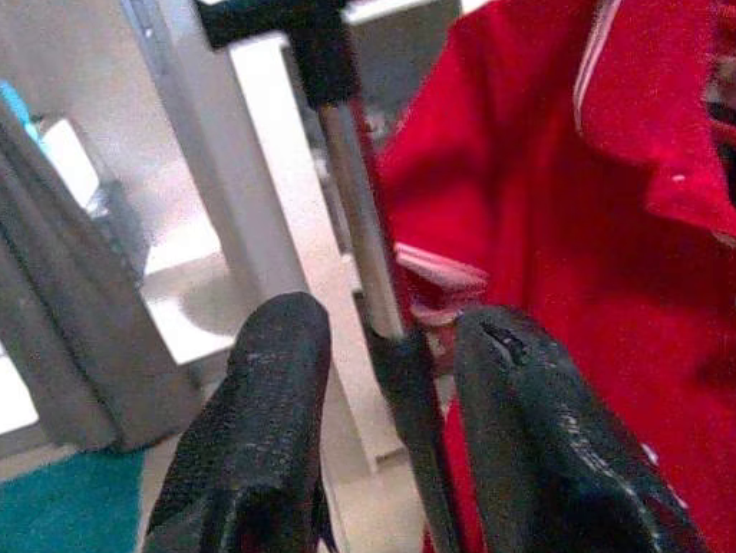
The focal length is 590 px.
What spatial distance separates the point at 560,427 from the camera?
0.217ft

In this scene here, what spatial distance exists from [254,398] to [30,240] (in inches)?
42.99

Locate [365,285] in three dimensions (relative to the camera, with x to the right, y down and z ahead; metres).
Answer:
(-0.002, 0.004, 0.291)

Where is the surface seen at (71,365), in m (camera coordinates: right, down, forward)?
(-0.582, 0.174, 1.128)

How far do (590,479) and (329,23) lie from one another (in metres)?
0.19

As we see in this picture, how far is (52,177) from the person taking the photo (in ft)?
3.25

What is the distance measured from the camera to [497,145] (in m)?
0.35

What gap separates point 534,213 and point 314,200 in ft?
1.69

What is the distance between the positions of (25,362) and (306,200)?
2.205 ft

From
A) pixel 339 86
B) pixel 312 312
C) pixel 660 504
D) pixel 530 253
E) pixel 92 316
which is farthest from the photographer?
pixel 92 316

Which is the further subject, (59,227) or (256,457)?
(59,227)

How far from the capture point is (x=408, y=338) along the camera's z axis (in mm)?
305

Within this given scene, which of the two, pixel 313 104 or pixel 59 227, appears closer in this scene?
pixel 313 104

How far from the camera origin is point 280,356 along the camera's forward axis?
0.08 m

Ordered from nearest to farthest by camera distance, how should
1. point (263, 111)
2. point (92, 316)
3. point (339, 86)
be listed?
point (339, 86), point (263, 111), point (92, 316)

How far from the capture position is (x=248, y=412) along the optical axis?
0.07m

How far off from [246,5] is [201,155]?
0.94m

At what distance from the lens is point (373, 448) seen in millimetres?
1115

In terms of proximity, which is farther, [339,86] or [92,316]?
[92,316]

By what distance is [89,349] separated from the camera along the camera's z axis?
111.7cm

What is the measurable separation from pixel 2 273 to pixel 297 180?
584 millimetres

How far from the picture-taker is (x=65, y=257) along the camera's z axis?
1.03 m

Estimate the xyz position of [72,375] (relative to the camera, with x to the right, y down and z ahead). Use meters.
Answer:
(-0.580, 0.195, 1.130)
